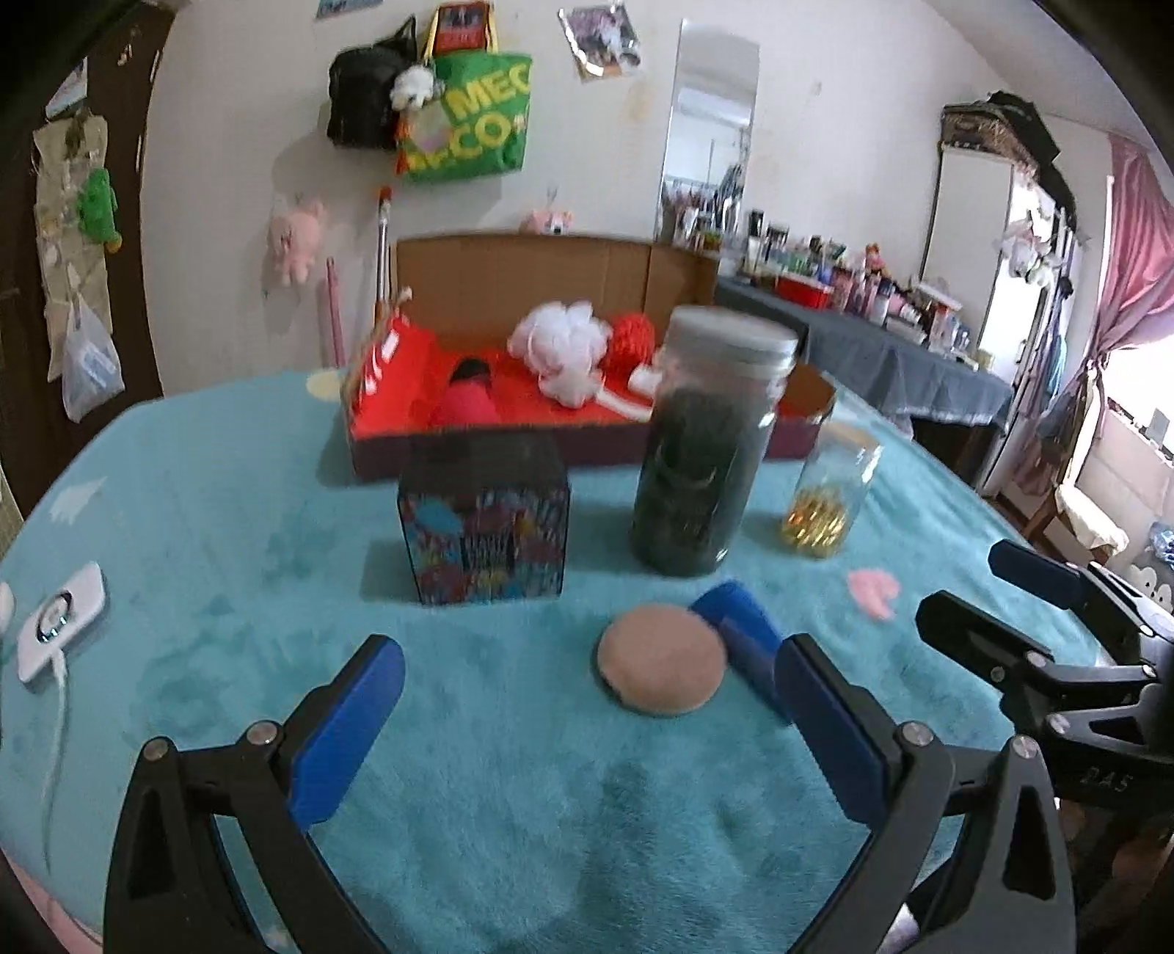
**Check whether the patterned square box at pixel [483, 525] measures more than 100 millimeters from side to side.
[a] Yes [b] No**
b

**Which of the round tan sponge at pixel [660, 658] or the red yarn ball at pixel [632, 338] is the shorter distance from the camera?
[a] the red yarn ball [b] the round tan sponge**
b

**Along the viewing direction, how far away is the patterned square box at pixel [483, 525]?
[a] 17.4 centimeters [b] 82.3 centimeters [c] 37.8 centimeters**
a

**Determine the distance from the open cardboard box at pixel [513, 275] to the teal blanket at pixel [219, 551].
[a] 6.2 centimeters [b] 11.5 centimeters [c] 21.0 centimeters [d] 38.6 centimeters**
d

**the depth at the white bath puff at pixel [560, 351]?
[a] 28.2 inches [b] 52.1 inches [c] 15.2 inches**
c

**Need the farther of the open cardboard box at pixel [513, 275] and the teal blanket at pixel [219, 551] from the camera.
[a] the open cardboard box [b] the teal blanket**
a

